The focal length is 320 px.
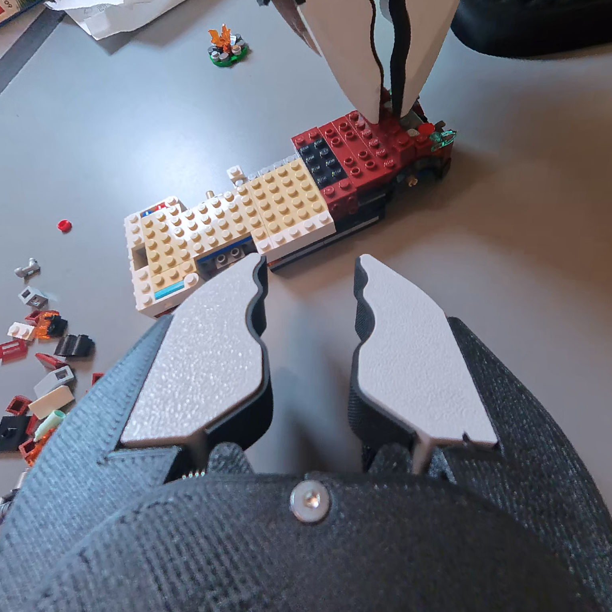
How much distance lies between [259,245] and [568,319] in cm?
14.1

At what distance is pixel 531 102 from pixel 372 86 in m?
0.12

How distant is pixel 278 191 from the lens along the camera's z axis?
169mm

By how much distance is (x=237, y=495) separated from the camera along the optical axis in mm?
53

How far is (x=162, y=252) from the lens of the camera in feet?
0.56

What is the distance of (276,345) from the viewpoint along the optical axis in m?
0.16

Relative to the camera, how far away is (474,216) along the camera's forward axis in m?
0.16

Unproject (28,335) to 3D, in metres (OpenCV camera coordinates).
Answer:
(-0.160, 0.016, 0.191)

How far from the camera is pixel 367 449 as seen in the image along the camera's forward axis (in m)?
0.14

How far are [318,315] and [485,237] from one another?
0.09 metres

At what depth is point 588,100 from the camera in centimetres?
16.9

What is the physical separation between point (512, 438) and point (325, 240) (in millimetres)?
121

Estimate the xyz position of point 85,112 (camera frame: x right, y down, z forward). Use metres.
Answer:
(-0.190, -0.168, 0.268)

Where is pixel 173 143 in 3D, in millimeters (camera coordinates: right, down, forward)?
(-97, -121, 230)

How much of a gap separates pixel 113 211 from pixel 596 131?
29.4 cm

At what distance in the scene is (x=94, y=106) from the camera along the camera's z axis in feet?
0.88

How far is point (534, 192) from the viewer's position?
6.22 inches

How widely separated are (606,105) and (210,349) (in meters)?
0.24
